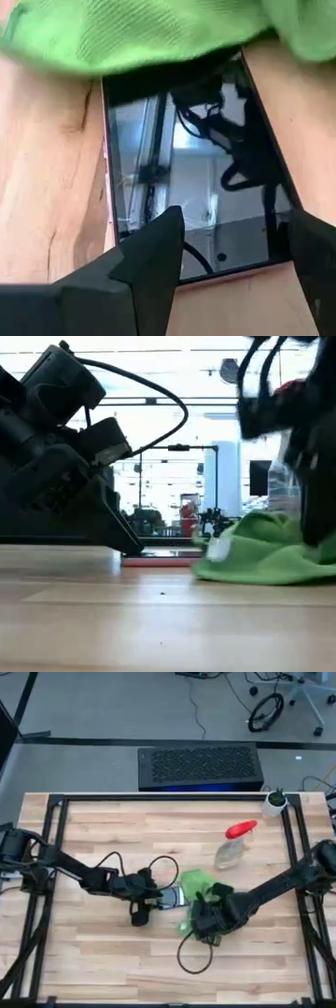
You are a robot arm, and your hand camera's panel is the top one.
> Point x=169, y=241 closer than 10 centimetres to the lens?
yes
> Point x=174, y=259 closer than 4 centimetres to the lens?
no
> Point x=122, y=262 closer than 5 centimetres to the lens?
no
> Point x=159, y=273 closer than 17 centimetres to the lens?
yes
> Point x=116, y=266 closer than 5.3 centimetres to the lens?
no
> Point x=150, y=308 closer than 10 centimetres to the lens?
yes
